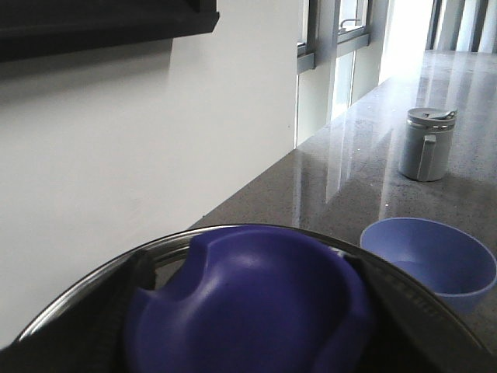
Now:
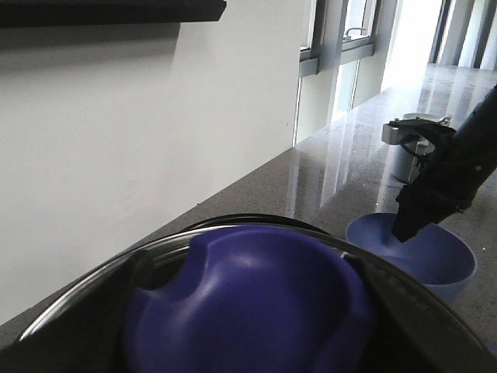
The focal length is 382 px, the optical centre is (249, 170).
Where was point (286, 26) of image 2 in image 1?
[281, 26]
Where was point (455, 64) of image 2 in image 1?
[453, 49]
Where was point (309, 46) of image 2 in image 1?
[304, 41]
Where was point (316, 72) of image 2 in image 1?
[313, 67]
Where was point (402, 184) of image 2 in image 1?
[411, 182]
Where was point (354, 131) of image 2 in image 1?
[357, 127]
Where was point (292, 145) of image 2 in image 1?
[294, 147]
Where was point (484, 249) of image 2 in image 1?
out of view
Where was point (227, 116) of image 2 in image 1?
[228, 125]
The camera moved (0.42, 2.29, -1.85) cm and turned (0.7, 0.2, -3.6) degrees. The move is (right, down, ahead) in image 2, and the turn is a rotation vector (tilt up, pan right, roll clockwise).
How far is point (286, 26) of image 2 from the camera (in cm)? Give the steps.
Same point in image 1: (281, 26)
Lens distortion: small
With the camera's turn undone = (281, 26) rotated by (-0.7, -0.2, 3.6) degrees = (288, 34)
Parallax in y = 34 - 26 = 8 px, too small to triangulate
Estimated depth ≈ 74.0 cm
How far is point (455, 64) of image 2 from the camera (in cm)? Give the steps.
Same point in image 1: (453, 49)
Lens distortion: small
With the camera's turn undone = (453, 49) rotated by (-0.7, -0.2, 3.6) degrees = (458, 67)
Parallax in x = 458 - 455 = 3 px, too small to triangulate
Estimated depth ≈ 218.5 cm
